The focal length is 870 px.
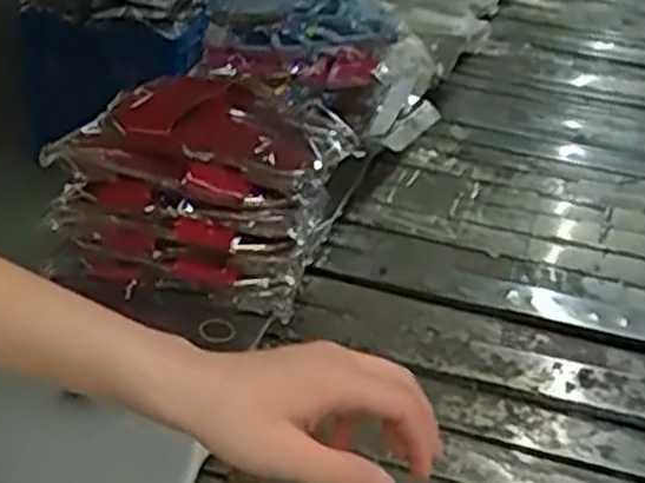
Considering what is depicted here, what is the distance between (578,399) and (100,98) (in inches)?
87.64

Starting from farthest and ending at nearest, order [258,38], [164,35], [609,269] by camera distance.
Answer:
[164,35], [258,38], [609,269]

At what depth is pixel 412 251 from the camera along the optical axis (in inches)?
42.57

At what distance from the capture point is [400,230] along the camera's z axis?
3.651 feet

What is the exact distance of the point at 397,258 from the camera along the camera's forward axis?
3.515 ft

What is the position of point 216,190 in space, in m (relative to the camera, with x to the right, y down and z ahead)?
(-0.100, -0.048, 0.820)

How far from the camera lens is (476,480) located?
2.395 feet

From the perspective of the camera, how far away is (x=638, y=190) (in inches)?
51.55

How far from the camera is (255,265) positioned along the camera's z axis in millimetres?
841

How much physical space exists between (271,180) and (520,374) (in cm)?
30.7

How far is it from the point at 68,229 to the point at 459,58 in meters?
1.00

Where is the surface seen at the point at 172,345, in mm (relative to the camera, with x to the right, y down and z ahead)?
(-74, 51, 426)

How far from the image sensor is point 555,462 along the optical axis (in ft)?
2.50

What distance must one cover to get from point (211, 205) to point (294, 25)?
462 mm

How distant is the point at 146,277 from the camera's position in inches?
34.42

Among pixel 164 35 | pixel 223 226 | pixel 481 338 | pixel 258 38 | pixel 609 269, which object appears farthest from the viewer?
pixel 164 35

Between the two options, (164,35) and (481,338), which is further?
(164,35)

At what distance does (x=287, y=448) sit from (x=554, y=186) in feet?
3.06

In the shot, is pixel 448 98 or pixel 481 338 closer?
pixel 481 338

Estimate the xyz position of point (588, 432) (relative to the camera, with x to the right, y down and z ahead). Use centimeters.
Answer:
(24.1, 17.3, 79.4)

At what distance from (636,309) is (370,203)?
35.5 centimetres

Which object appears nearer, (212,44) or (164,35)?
(212,44)

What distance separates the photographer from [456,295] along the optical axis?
96.4 centimetres
